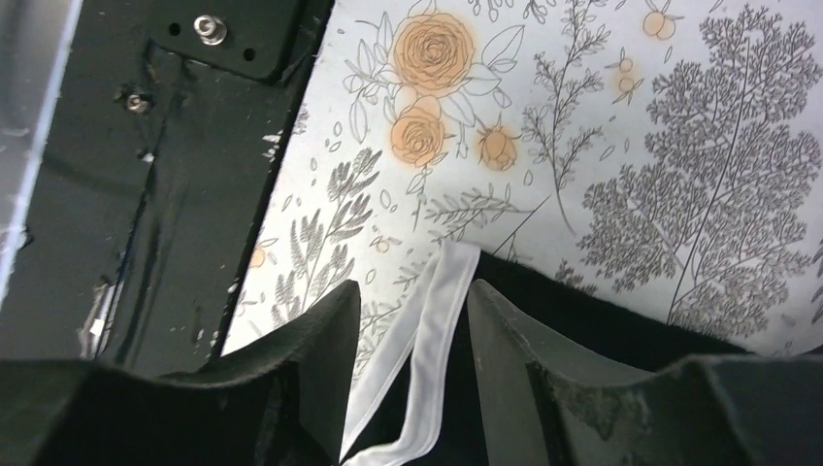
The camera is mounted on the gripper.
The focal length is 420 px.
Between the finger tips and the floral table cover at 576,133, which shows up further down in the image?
the finger tips
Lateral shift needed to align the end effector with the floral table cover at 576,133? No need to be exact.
0.08 metres to the right
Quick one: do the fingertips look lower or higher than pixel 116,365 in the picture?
higher
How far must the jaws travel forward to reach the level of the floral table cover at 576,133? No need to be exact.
0.09 metres
